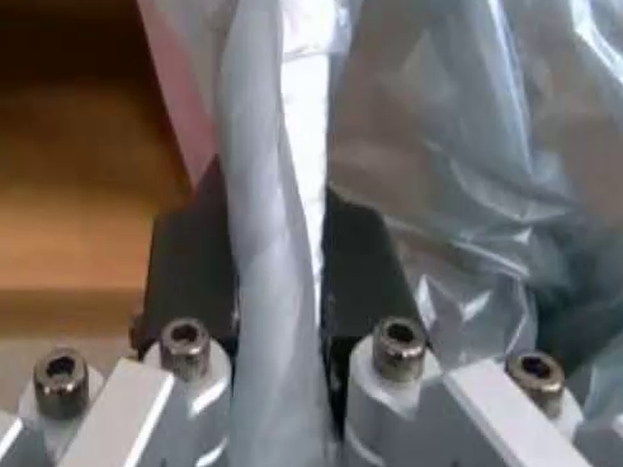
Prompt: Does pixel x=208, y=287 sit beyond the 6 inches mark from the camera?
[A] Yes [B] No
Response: B

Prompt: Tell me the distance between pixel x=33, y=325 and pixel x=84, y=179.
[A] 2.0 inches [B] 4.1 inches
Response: B

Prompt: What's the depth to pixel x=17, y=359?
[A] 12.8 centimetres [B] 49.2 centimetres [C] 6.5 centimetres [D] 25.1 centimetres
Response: B

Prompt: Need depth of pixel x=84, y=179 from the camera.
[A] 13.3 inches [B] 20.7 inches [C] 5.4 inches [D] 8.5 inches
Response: B

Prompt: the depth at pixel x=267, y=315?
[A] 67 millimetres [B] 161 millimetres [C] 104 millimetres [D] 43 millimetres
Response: C

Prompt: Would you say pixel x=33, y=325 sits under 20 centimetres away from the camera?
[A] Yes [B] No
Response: B

